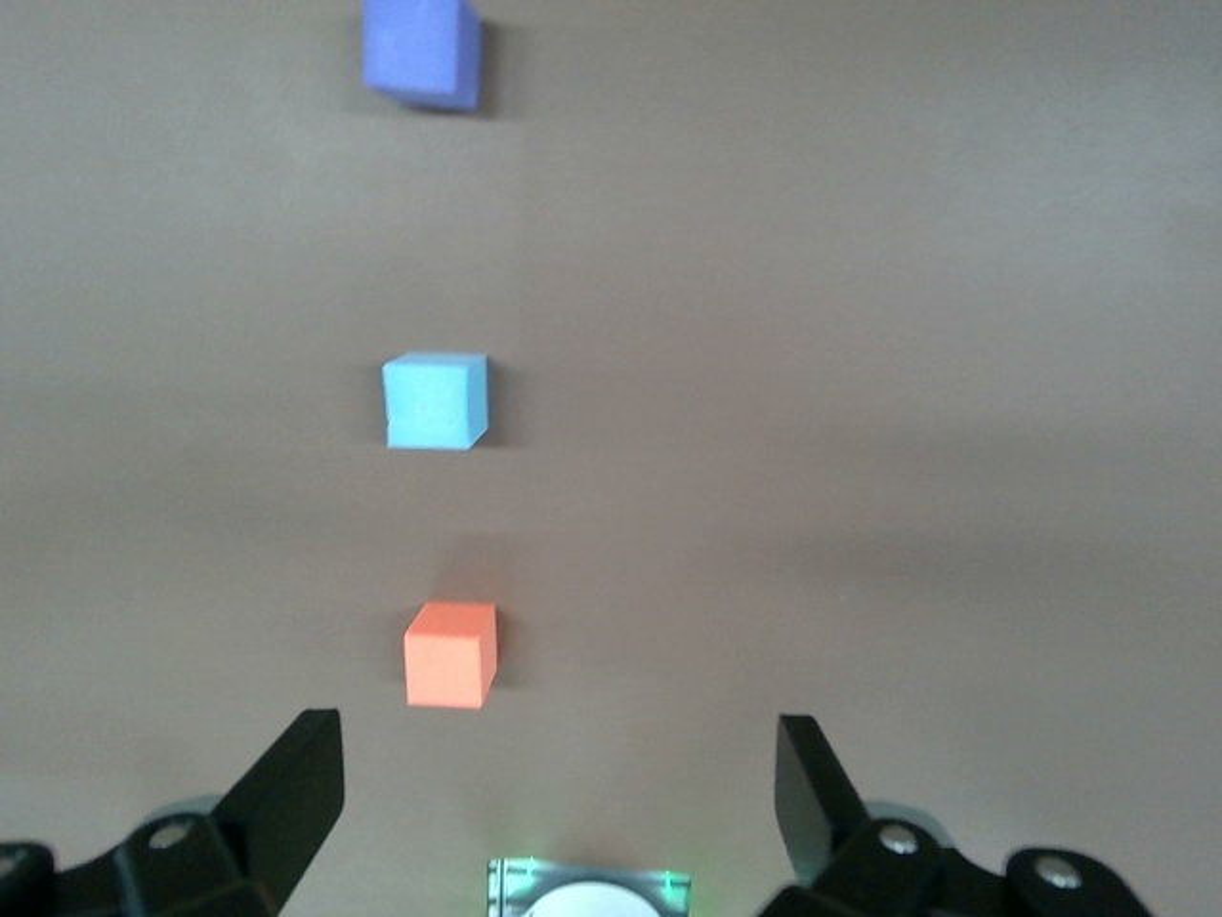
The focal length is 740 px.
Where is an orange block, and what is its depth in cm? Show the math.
Location: (451, 654)
Edges: (448, 708), (453, 603)
Size in the image = √((453 − 448)² + (708 − 603)²) = 105 px
Real size ≈ 8.5 cm
Distance = focal length × real size / size in the image = 740 × 8.5 / 105 = 59.9 cm
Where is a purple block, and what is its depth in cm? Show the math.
Location: (422, 52)
Edges: (363, 56), (482, 56)
Size in the image = 482 − 363 = 119 px
Real size ≈ 7.9 cm
Distance = focal length × real size / size in the image = 740 × 7.9 / 119 = 49.1 cm
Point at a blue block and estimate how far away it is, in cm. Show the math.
Location: (436, 402)
Edges: (384, 402), (487, 402)
Size in the image = 487 − 384 = 103 px
Real size ≈ 7.5 cm
Distance = focal length × real size / size in the image = 740 × 7.5 / 103 = 53.9 cm
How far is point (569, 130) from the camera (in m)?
0.530
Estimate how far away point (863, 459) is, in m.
0.586
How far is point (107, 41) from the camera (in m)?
0.525
